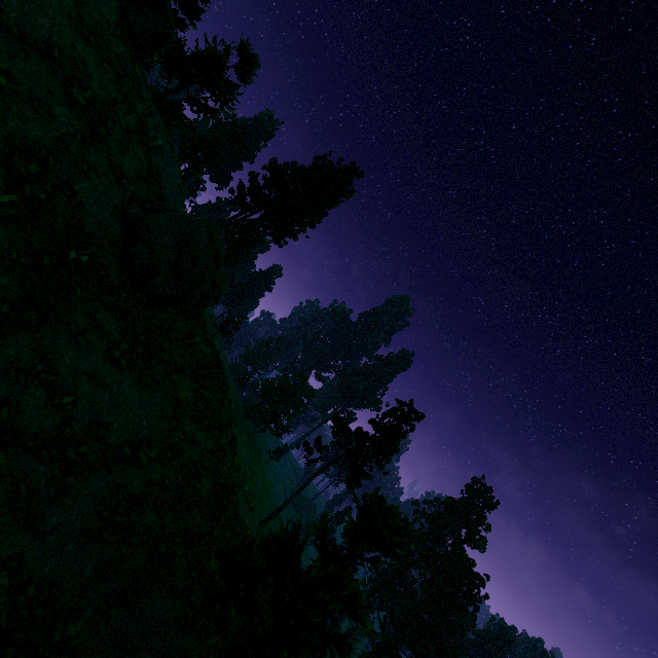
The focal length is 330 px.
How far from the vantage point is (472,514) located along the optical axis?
62.4m

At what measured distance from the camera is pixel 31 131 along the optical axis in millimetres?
8664

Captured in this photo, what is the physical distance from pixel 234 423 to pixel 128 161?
518 inches

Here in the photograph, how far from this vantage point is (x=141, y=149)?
13.2 meters

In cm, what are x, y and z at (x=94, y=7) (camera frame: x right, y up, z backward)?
(-765, 1046, -1071)

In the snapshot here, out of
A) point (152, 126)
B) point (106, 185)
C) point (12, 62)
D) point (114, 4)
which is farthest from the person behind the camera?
point (152, 126)

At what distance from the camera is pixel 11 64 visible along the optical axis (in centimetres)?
814

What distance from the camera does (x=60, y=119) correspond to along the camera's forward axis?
9430mm

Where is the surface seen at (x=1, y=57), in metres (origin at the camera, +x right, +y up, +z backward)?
(-7.85, 6.52, -7.89)

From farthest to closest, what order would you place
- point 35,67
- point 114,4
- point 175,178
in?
point 175,178, point 114,4, point 35,67

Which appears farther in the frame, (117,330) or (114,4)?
(114,4)

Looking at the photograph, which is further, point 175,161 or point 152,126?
point 175,161

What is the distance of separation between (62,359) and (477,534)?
7301 centimetres

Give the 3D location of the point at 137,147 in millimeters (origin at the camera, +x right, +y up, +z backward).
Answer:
(-7526, 7123, -12914)

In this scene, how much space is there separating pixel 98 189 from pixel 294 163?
5484cm

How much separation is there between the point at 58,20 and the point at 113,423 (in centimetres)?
1166

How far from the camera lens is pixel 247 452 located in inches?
1812

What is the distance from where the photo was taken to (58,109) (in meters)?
9.36

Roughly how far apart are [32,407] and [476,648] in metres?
113

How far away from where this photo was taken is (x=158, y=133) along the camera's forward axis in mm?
16719

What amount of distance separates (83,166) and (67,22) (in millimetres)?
4051

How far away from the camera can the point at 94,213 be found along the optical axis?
10.6 m

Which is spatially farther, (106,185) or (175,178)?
(175,178)
